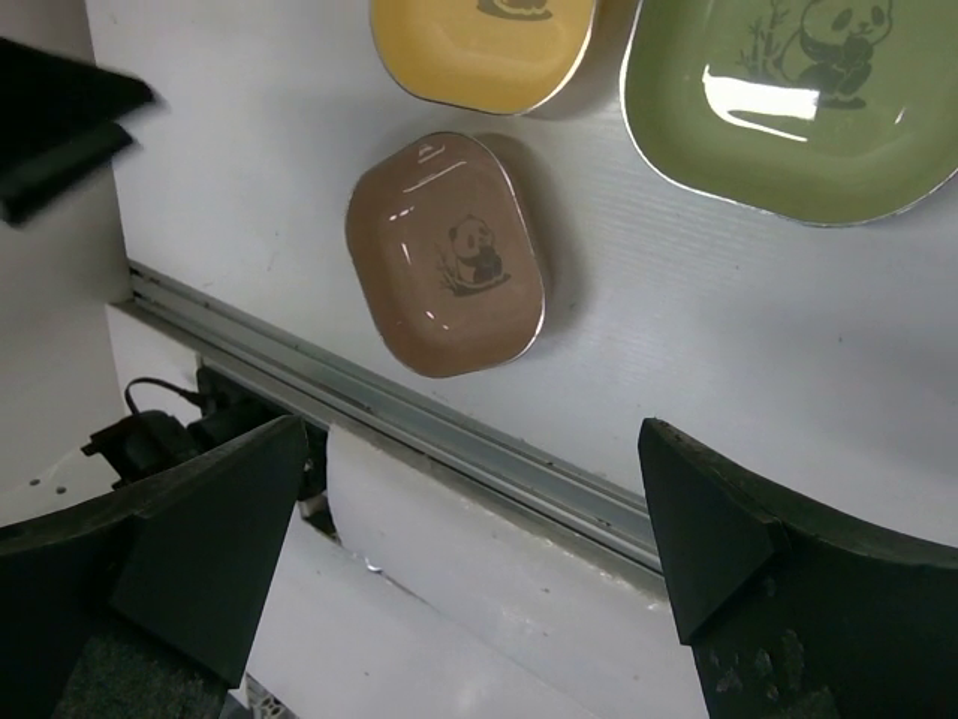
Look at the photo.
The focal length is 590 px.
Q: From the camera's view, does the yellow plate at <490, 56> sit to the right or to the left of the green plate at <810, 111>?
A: left
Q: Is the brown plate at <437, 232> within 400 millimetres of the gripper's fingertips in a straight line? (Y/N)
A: Y.
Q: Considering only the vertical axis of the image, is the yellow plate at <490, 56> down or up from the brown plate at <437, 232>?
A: up
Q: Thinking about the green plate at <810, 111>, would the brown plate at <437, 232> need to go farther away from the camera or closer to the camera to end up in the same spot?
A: closer
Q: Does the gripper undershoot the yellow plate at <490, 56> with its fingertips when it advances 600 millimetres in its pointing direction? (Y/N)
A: N.
